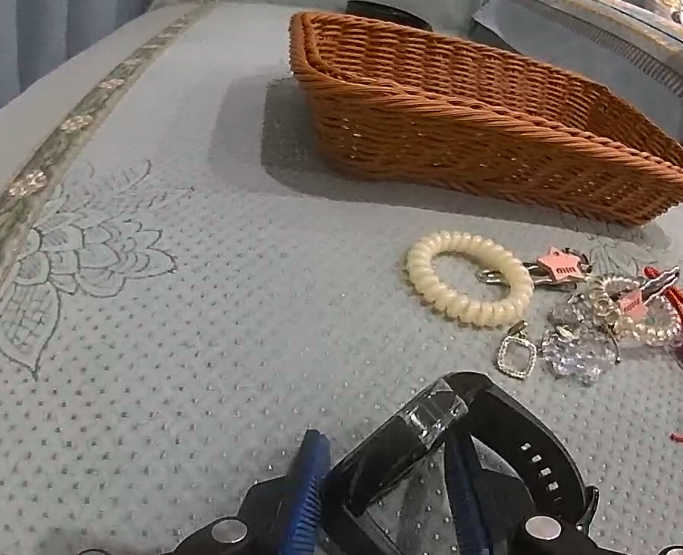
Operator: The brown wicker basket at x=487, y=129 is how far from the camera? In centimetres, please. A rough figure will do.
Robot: 21
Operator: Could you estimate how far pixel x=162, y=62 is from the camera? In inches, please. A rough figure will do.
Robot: 16
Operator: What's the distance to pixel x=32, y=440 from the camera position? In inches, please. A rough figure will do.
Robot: 4
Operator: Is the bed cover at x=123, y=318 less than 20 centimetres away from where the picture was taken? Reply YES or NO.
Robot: YES.
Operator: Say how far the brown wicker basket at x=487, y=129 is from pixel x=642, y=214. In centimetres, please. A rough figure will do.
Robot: 16
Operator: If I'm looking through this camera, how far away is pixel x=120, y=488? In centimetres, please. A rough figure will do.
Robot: 11
